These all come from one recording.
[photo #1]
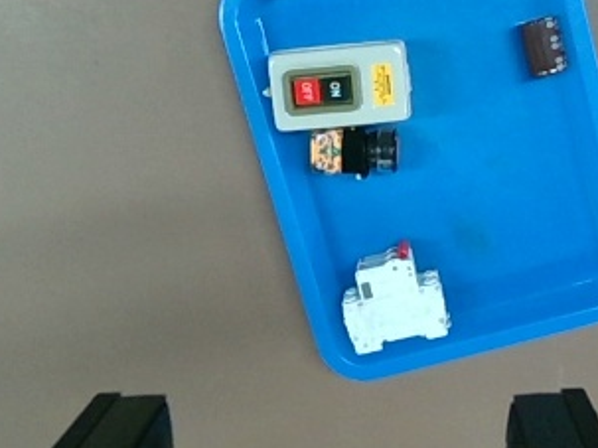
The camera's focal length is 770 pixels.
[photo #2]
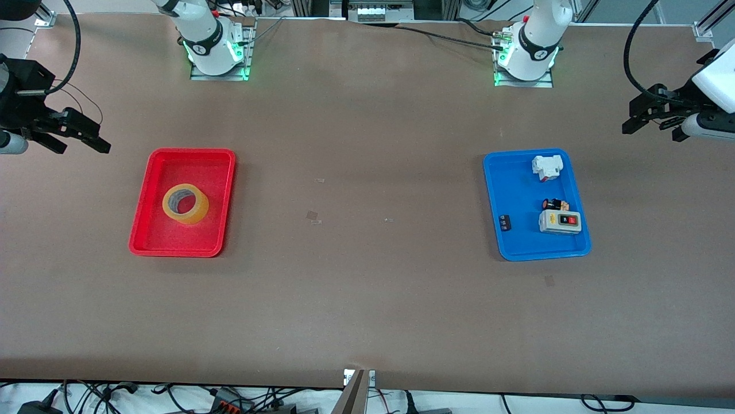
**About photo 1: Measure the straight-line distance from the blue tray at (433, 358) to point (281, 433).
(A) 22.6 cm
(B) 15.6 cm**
B

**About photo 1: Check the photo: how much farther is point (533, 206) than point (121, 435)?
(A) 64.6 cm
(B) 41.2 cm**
B

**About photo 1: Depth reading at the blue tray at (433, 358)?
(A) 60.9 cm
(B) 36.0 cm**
A

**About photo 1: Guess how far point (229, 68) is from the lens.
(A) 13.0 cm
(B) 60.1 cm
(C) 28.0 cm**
B

